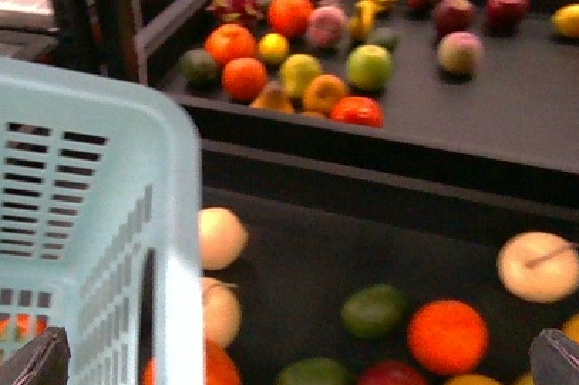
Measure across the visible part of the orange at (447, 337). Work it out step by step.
True size ≈ 8.1 cm
Edge pixels: (407, 337), (488, 337)
Size in the image = 488 − 407 = 81 px
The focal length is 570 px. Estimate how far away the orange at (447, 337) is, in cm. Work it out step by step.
Depth = focal length × true size ÷ size in the image = 570 × 8.1 ÷ 81 = 57.0 cm
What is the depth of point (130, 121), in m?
0.32
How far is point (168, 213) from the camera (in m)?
0.29
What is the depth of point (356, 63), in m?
1.05
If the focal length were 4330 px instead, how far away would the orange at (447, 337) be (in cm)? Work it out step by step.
Depth = focal length × true size ÷ size in the image = 4330 × 8.1 ÷ 81 = 433.0 cm
